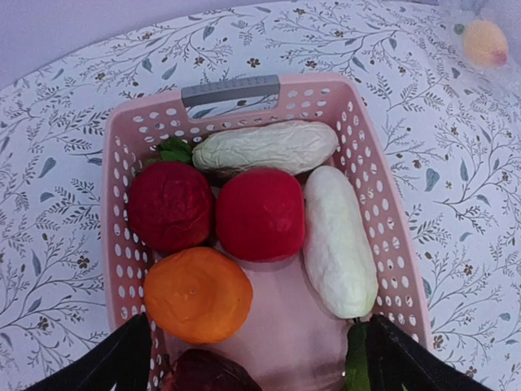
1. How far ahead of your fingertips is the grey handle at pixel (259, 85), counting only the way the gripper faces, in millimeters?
163 mm
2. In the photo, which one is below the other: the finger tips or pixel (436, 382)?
Pixel (436, 382)
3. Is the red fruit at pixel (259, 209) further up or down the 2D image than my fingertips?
Up
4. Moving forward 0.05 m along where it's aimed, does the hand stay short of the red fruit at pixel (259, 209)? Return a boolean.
True
